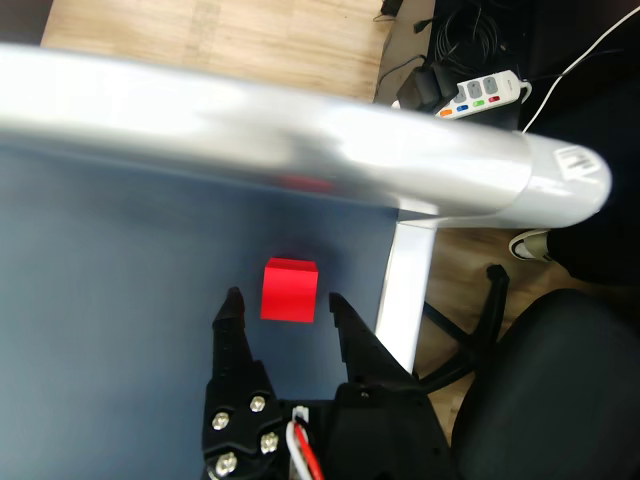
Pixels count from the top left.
Question: Estimate how far from the lens the silver rail located at (299, 139) is. A rough figure will do. Use a full sentence.
Answer: Looking through the camera, the silver rail located at (299, 139) is about 2 inches away.

Question: the depth at pixel (298, 136)? A rough figure will do. Use a full sentence.
Answer: From where the picture was taken, pixel (298, 136) is about 2 inches away.

Question: Give me the depth of pixel (327, 146). A rough figure will do. Use a full sentence.
Answer: The image puts pixel (327, 146) at a depth of 2 inches.

Question: Looking at this photo, what's the depth of pixel (524, 179)? A rough figure will do. Use a full sentence.
Answer: The distance from the camera to pixel (524, 179) is 2 inches.

Question: I want to know how far the silver rail located at (299, 139) is from pixel (172, 245). A rough figure will do. Reply in plain English.
Answer: Straight-line distance, the silver rail located at (299, 139) to pixel (172, 245): 5 inches.

Question: what is the distance from camera to pixel (172, 245) minus the distance to pixel (382, 139)
A rough figure will do. Use a full sentence.
Answer: Relative to pixel (382, 139), pixel (172, 245) is further back by 4 inches.

